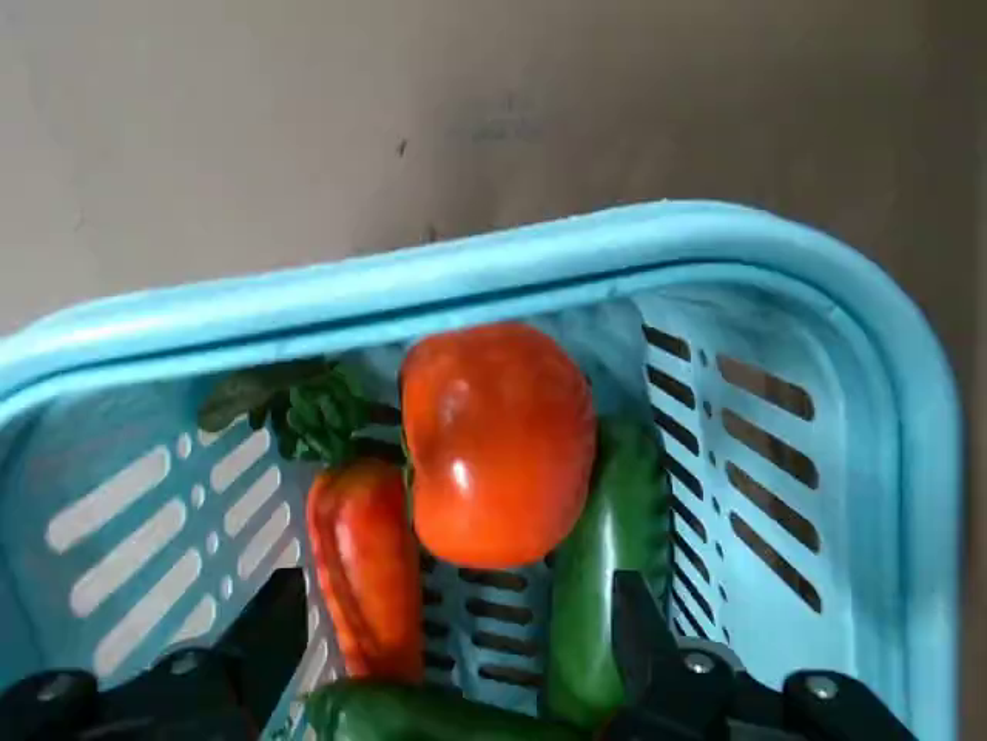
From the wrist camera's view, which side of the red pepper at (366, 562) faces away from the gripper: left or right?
Left.
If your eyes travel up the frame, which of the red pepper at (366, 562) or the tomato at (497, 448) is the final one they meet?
The tomato.
